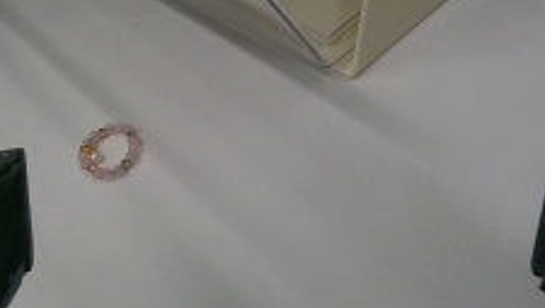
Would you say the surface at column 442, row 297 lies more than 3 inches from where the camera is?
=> Yep
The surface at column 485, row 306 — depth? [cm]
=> 16.2
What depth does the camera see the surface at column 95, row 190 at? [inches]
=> 8.0
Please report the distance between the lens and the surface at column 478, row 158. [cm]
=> 19.5
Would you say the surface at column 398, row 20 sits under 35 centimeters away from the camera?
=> Yep
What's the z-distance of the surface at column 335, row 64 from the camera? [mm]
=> 227
